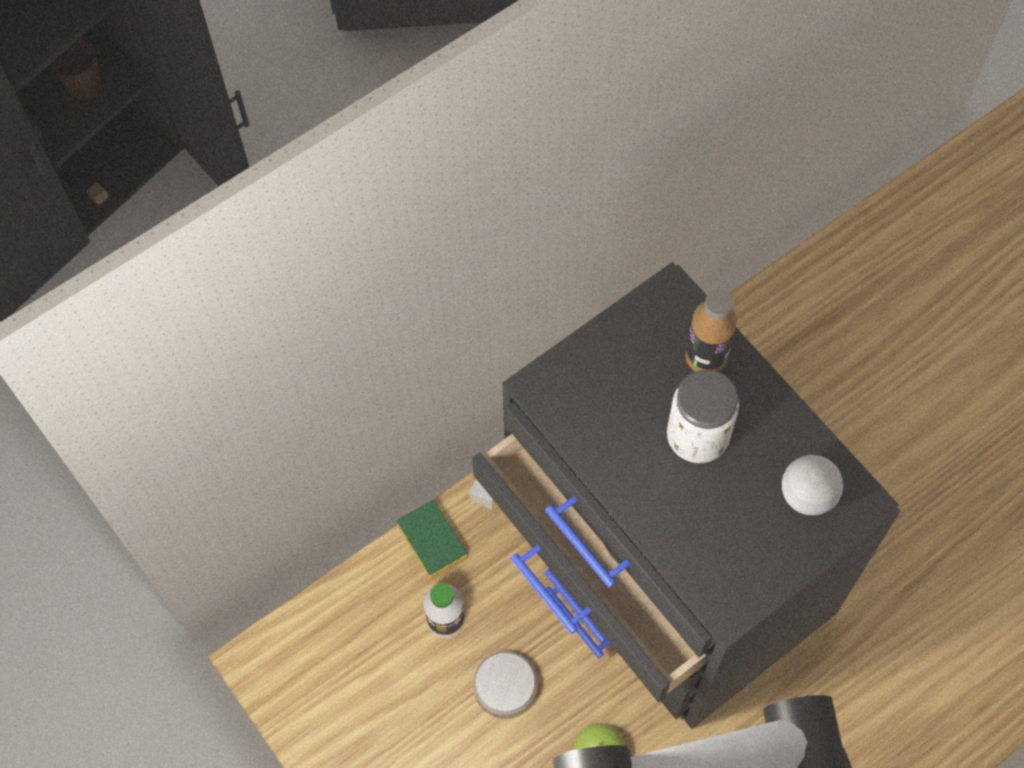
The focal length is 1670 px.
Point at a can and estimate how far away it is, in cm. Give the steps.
Pixel: (505, 684)
Endpoints: (505, 651), (505, 718)
Size in pixels = 718 - 651 = 67 px
Real size ~ 8.8 cm
Distance = focal length * real size / size in pixels = 1670 * 8.8 / 67 = 219.3 cm
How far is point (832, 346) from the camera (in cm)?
242.8
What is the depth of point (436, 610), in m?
2.173
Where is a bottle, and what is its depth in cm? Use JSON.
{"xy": [444, 610], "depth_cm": 217.1}
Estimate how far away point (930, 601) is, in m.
2.274
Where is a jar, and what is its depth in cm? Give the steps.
Pixel: (702, 416)
Endpoints: (671, 409), (734, 422)
Size in pixels = sqrt((734 - 671)**2 + (422 - 409)**2) = 64 px
Real size ~ 7.1 cm
Distance = focal length * real size / size in pixels = 1670 * 7.1 / 64 = 185.3 cm
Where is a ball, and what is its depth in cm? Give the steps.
Pixel: (812, 485)
Endpoints: (782, 485), (842, 485)
Size in pixels = 842 - 782 = 60 px
Real size ~ 6.5 cm
Distance = focal length * real size / size in pixels = 1670 * 6.5 / 60 = 180.9 cm
